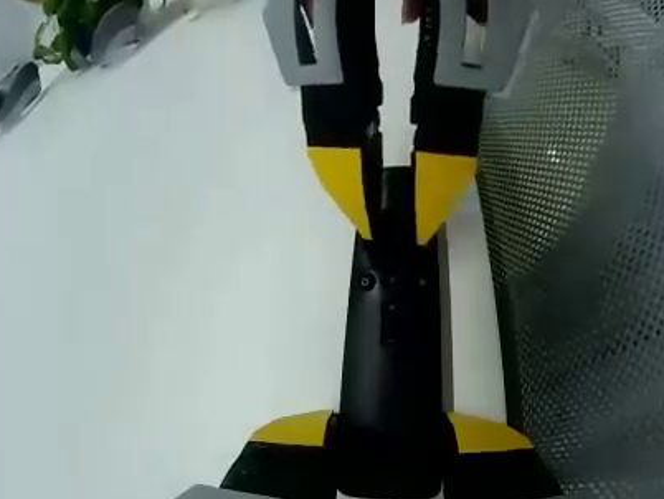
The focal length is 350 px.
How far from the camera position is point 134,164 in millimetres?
240

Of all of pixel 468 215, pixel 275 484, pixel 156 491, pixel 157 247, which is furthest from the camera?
pixel 157 247

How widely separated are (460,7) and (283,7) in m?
0.055

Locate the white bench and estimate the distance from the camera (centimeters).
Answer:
[128, 311], 16.9 centimeters

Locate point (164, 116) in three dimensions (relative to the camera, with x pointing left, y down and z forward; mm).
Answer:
(155, -115, 272)

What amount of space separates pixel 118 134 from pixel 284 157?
7.68 inches

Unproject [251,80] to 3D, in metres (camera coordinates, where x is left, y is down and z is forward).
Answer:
(0.076, -0.147, 0.279)

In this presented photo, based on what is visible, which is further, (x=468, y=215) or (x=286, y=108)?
(x=286, y=108)

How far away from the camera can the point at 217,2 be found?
1.497 feet

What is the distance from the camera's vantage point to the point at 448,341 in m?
0.137

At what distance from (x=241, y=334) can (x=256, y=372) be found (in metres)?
0.019

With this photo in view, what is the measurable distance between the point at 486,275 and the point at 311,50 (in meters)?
0.121

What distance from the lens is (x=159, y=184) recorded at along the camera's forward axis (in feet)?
0.722

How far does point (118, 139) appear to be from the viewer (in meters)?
0.270

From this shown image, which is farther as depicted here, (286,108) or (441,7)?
(286,108)

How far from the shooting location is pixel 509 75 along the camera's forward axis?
0.086m

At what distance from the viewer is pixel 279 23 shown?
0.313ft

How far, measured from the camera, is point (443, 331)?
14.0 centimetres
